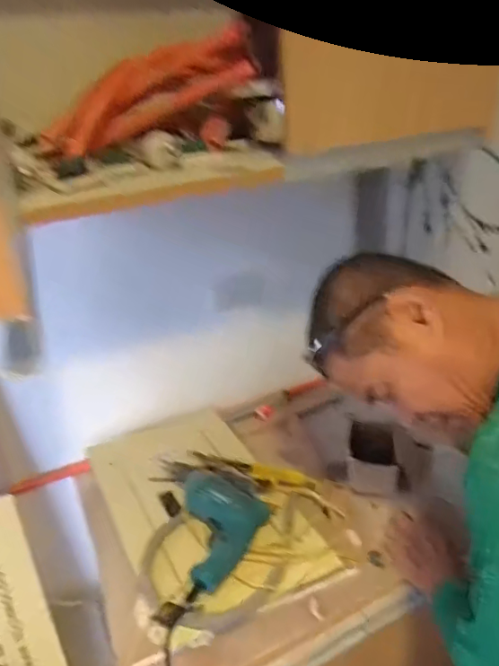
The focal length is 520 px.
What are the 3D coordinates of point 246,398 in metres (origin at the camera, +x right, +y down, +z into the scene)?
(-0.008, 0.159, 1.269)

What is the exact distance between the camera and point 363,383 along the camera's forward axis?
24.65 inches

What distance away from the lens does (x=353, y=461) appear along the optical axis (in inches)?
40.07

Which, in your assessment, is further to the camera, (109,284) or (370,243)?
(370,243)

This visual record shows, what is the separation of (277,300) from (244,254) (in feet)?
0.463

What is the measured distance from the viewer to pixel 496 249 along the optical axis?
106.5cm

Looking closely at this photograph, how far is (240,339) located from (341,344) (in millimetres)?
633

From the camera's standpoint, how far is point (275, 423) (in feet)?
4.072

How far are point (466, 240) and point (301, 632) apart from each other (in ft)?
2.614

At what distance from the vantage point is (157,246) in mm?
1069

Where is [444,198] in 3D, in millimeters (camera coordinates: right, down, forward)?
(390, -268, 1040)

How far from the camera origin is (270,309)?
124.6 centimetres

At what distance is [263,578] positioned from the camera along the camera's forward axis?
0.800 meters

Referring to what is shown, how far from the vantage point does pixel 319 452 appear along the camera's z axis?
1.193 metres

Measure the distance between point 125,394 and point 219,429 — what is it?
22.8 centimetres

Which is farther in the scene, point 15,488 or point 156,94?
point 15,488

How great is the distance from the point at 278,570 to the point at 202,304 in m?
0.587

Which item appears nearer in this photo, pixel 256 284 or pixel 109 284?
pixel 109 284

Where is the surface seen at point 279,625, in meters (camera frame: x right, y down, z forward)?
(0.046, 0.442, 0.788)

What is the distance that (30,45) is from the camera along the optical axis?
0.774 meters

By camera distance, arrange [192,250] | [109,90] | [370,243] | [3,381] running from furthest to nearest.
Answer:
[370,243]
[192,250]
[3,381]
[109,90]

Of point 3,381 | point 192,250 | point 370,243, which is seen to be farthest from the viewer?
point 370,243

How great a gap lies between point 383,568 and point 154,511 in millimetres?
439
